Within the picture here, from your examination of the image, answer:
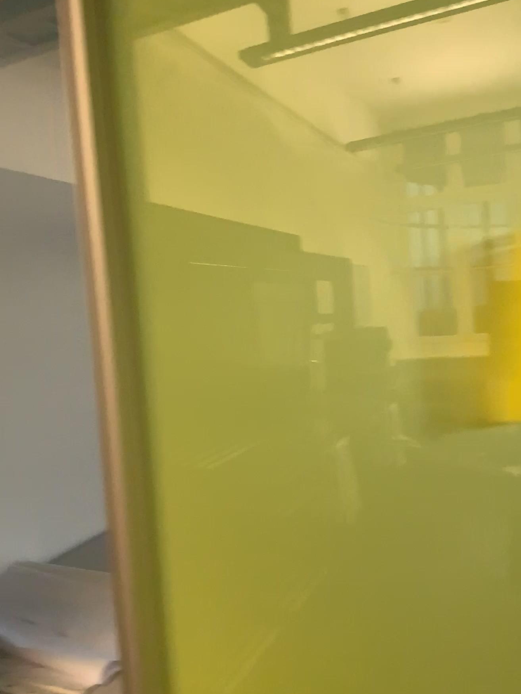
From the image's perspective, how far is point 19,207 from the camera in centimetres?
213

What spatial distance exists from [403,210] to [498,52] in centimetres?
21

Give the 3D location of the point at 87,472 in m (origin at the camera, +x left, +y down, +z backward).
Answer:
(0.61, 0.44, -2.25)

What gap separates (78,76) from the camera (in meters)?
0.95

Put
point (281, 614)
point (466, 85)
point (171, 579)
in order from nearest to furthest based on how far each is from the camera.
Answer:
point (466, 85), point (281, 614), point (171, 579)

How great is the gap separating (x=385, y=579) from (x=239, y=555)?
222 mm

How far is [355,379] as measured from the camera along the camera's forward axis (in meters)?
0.86

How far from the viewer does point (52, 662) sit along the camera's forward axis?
153 cm

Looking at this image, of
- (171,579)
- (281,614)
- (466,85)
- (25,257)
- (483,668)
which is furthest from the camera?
(25,257)

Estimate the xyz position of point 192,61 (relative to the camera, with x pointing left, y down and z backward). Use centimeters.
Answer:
(10, -42, -93)

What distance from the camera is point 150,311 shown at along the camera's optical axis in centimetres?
99

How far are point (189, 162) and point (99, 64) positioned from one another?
20 cm

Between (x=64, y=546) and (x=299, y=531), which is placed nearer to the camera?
(x=299, y=531)

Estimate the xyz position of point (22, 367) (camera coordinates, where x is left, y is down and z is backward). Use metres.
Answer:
(0.79, 0.07, -2.09)

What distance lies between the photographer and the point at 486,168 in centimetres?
76

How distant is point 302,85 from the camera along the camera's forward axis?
33.7 inches

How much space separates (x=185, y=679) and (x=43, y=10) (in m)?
2.07

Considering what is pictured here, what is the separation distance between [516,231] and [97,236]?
0.58 metres

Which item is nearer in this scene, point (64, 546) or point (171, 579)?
point (171, 579)

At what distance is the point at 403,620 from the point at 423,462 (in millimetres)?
218

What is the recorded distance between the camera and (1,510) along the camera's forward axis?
2.02m

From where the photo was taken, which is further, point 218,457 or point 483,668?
point 218,457

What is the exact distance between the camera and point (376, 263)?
32.8 inches
